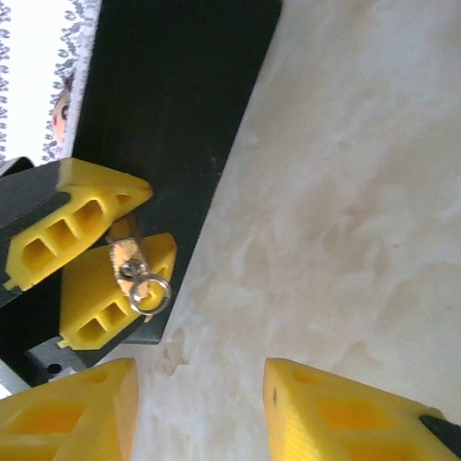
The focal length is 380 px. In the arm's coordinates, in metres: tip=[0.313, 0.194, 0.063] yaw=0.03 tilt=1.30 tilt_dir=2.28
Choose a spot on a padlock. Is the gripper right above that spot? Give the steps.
Padlock: at (125, 257)
Spot straight below the gripper: (363, 378)
Error right in the image ≈ -0.041 m
Error up in the image ≈ 0.042 m
Image right, in the arm's axes = (cos(yaw), sin(yaw)) = (cos(0.03), sin(0.03)) = (1.000, 0.030)
Image up, in the arm's axes = (-sin(yaw), cos(yaw)) = (-0.030, 1.000)
Move = error right × image right + error up × image up = -0.041 × (1.000, 0.030) + 0.042 × (-0.030, 1.000) = (-0.042, 0.041) m
Goal = tip + move = (0.313, 0.194) + (-0.042, 0.041) = (0.271, 0.235) m
Distance to move = √((-0.042)² + 0.041²) = 0.059 m
Lined up (within 0.02 m)? 0.059 ≥ 0.02, so no
